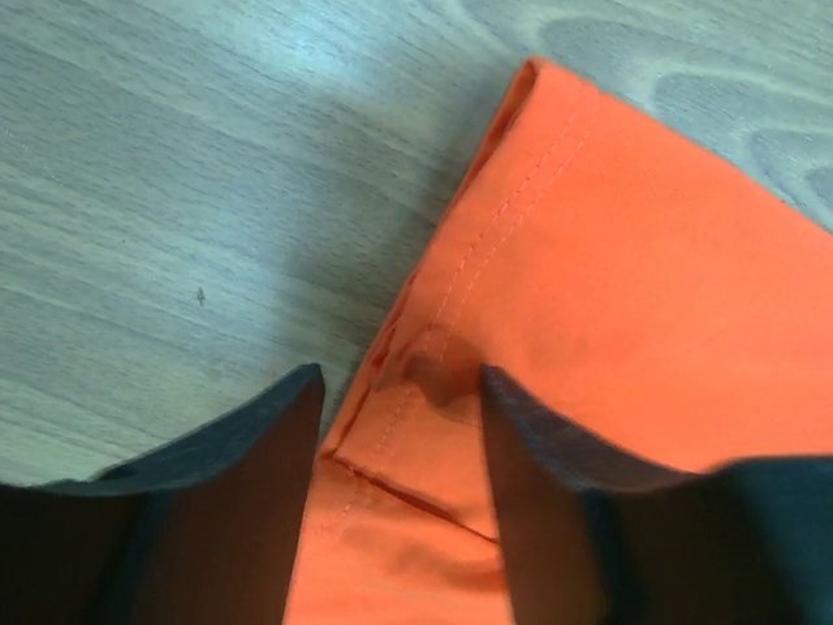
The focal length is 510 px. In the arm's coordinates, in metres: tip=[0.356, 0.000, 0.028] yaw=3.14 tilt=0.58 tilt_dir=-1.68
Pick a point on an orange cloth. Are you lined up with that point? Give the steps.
Orange cloth: pixel (605, 261)
Going straight down, the gripper lands at: (399, 364)
Gap right in the picture: about 0.062 m
Gap up in the picture: about 0.031 m
Picture right, in the arm's axes = (cos(yaw), sin(yaw)) = (cos(3.14), sin(3.14)) = (-1.000, 0.002)
Picture up, in the arm's axes = (-sin(yaw), cos(yaw)) = (-0.002, -1.000)
Move = gap right * picture right + gap up * picture up = 0.062 * (-1.000, 0.002) + 0.031 * (-0.002, -1.000) = (-0.062, -0.031) m
New position = tip + move = (0.356, 0.000) + (-0.062, -0.031) = (0.294, -0.031) m
Distance to move = sqrt((-0.062)^2 + (-0.031)^2) = 0.069 m
Lined up (within 0.02 m)? 0.069 >= 0.02, so no
